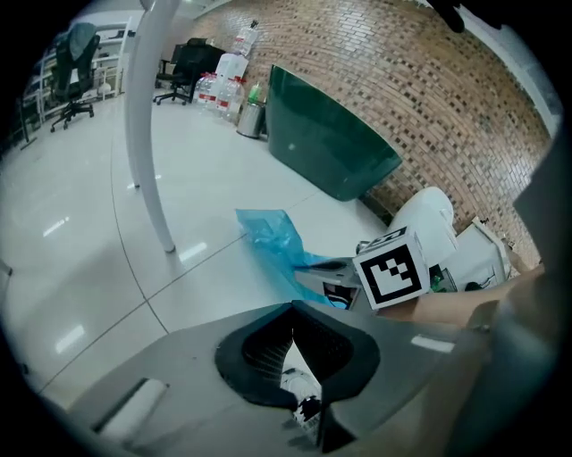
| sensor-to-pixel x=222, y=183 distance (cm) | 54.8 |
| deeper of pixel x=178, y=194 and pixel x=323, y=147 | pixel x=323, y=147 |
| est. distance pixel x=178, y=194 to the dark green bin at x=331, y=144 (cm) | 81.2 |
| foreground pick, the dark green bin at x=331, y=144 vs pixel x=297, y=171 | dark green bin at x=331, y=144 |
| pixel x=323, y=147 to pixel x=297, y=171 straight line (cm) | 26.4 |
